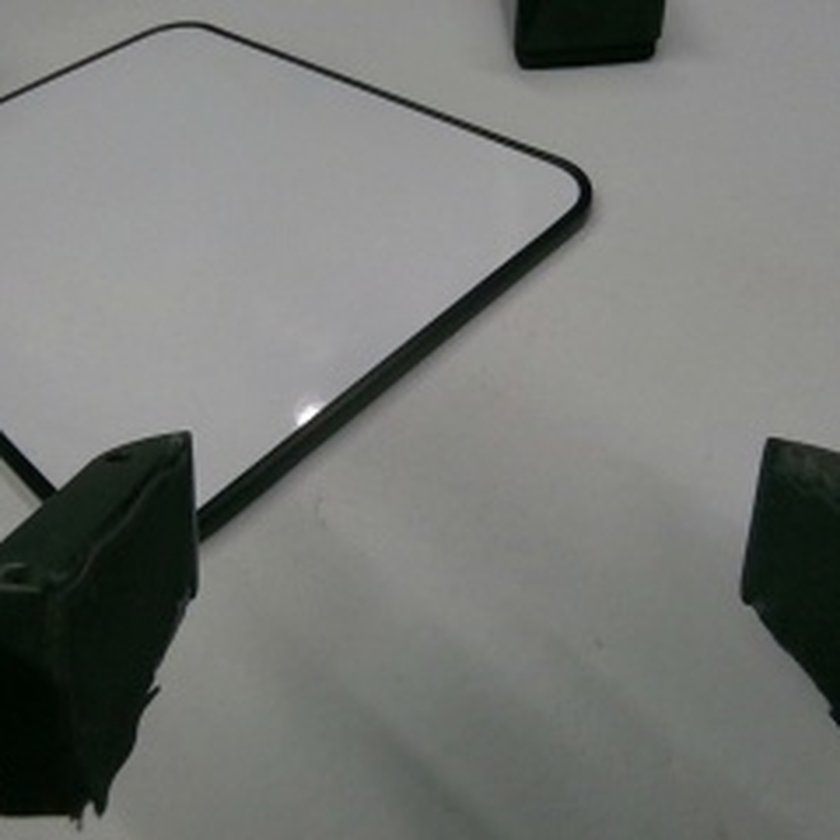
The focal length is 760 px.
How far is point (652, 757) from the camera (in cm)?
11.6
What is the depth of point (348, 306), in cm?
18.5
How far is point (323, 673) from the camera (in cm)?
13.0
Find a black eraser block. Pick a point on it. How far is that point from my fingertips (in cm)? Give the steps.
Where the fingertips would meet: at (454, 464), depth ≈ 11.2 cm
Black eraser block: at (568, 36), depth ≈ 25.3 cm
Ahead = object depth − fingertip depth = 25.3 − 11.2 = 14.1 cm
Right of the fingertips ≈ 5.0 cm
Down from the fingertips ≈ -13.5 cm
Distance = √(ahead² + right² + down²) = √(14.1² + 5.0² + (-13.5)²) = 20.2 cm
